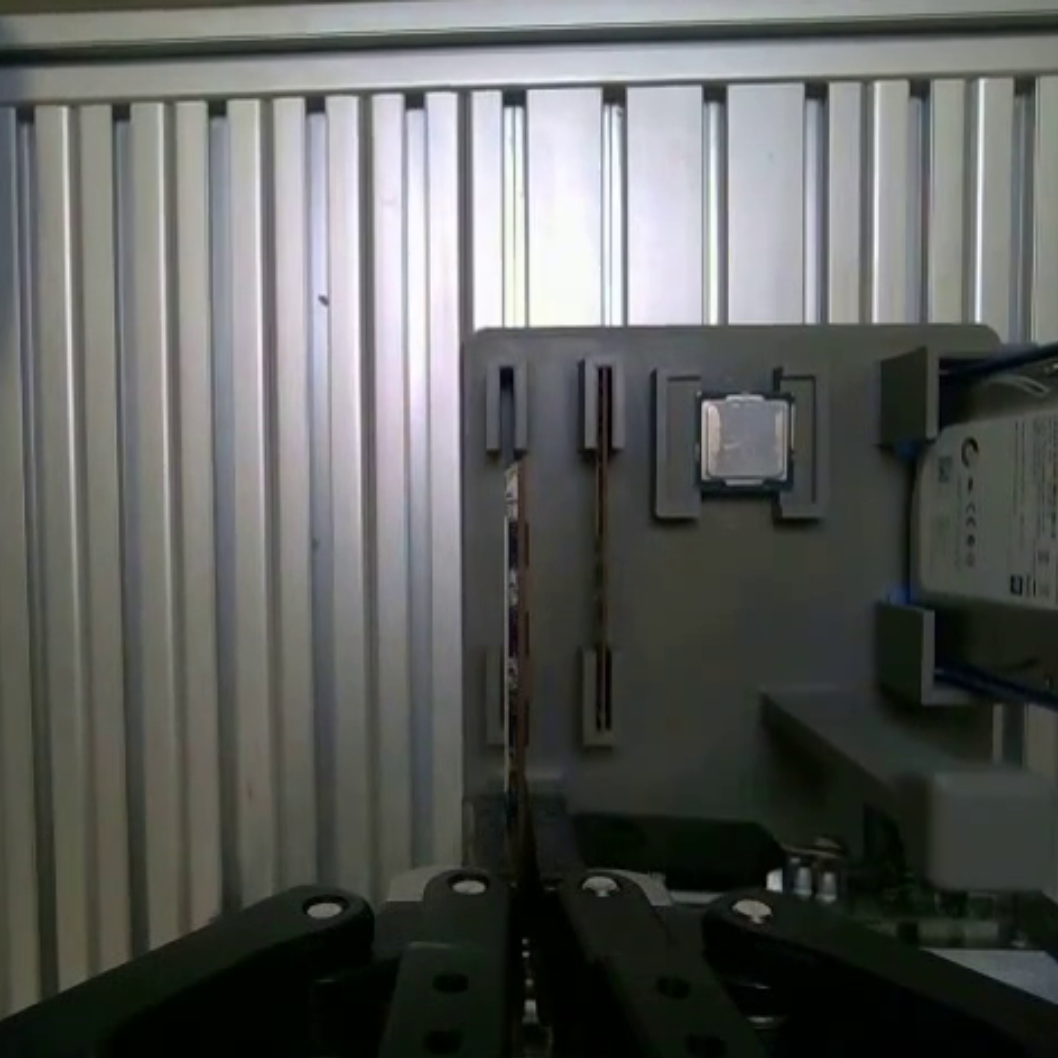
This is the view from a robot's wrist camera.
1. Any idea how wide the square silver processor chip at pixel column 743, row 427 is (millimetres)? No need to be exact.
33
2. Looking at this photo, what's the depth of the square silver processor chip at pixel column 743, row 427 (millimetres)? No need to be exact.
329
